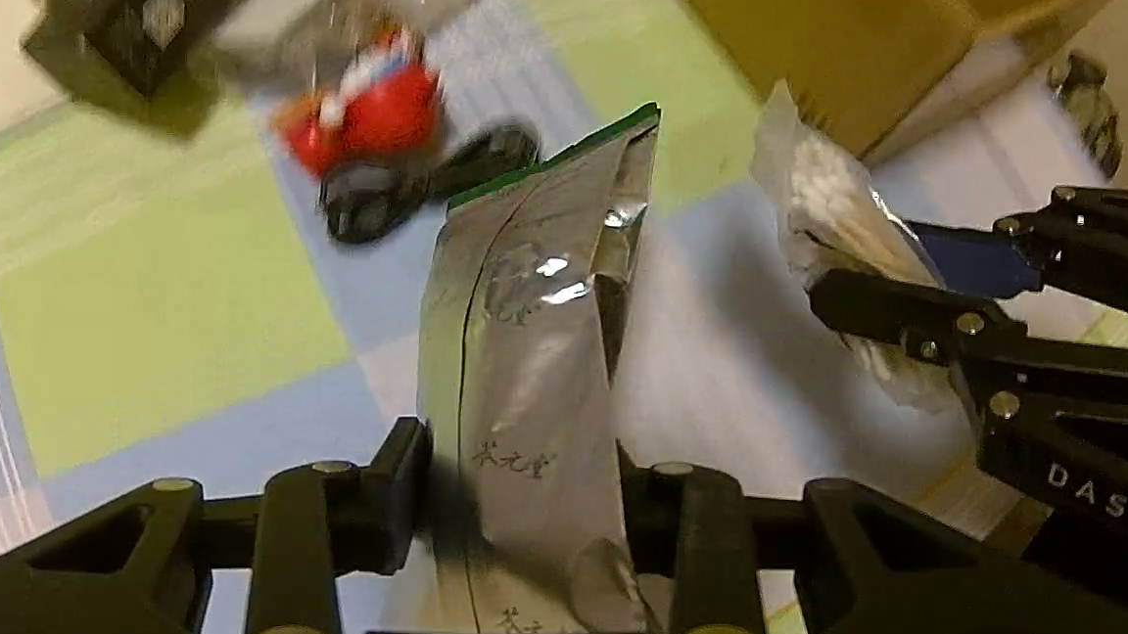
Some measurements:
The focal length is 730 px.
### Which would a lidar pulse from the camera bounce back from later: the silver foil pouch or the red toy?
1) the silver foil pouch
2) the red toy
2

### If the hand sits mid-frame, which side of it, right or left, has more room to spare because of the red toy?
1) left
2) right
2

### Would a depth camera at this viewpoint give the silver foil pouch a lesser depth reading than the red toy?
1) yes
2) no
1

